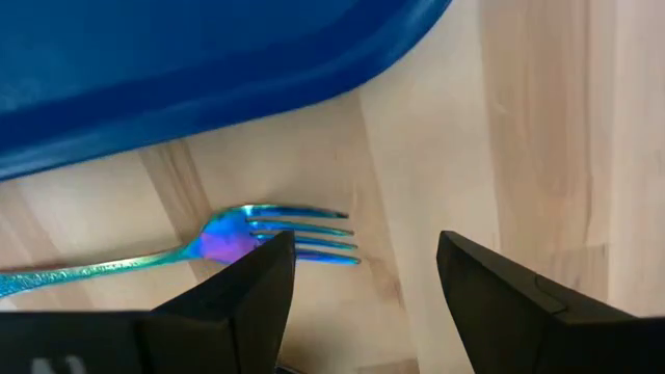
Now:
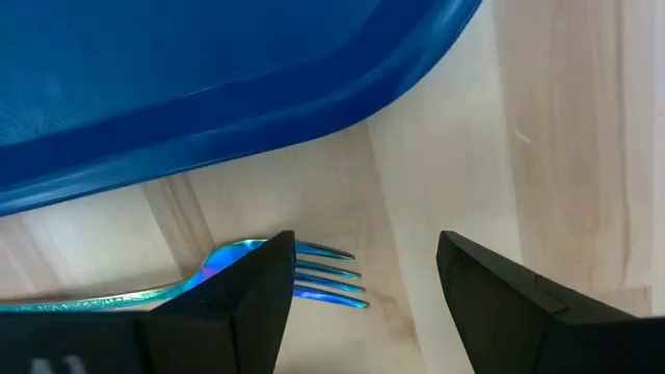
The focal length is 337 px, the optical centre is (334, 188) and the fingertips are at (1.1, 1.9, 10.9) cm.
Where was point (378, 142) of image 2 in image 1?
[368, 111]
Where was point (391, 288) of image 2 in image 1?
[380, 250]
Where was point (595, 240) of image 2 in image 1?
[562, 205]
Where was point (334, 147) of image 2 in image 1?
[326, 115]
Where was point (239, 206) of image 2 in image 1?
[236, 172]
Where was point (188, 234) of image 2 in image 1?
[186, 200]
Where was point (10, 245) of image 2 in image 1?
[6, 213]
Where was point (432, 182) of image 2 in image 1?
[419, 151]
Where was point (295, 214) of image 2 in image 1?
[291, 180]
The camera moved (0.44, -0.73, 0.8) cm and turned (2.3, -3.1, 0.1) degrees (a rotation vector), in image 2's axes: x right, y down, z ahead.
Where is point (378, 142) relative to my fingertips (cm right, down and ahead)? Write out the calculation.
Same point in image 1: (368, 111)
Lens distortion: small
With the camera's turn undone = (368, 111) rotated by (-2.3, 3.1, -0.1) degrees = (386, 125)
Shift in y = 125 - 142 = -17 px
Pixels from centre = 125 - 188 = -63 px
Depth = (focal length * move down - pixels from centre * move ahead) / shift = (337 * (-0.73) - (-63) * 0.8) / (-17) = (-246.01 - (-50.4)) / (-17) = -195.61 / (-17) = 11.5 cm
Right of the camera = (x - centre x) * depth / focal length = (378 - 334) * 11.5 / 337 = 1.5 cm
Down from the camera = (y - centre y) * depth / focal length = (142 - 188) * 11.5 / 337 = -1.6 cm
Offset = (right, down, depth) - fingertips = (1.5, -1.6, 11.5) - (1.1, 1.9, 10.9) = (0.4, -3.5, 0.6) cm
Between the fingers? no
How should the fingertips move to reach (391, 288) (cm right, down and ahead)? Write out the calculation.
Same point in image 1: (380, 250)
Lens distortion: small
With the camera's turn undone = (380, 250) rotated by (-2.3, 3.1, -0.1) degrees = (399, 265)
Shift in y = 265 - 288 = -23 px
Pixels from centre = 265 - 188 = 77 px
Depth = (focal length * move down - pixels from centre * move ahead) / shift = (337 * (-0.73) - 77 * 0.8) / (-23) = (-246.01 - 61.6) / (-23) = -307.61 / (-23) = 13.4 cm
Right of the camera = (x - centre x) * depth / focal length = (391 - 334) * 13.4 / 337 = 2.3 cm
Down from the camera = (y - centre y) * depth / focal length = (288 - 188) * 13.4 / 337 = 4.0 cm
Offset = (right, down, depth) - fingertips = (2.3, 4.0, 13.4) - (1.1, 1.9, 10.9) = (1.2, 2.1, 2.5) cm
Between the fingers? no
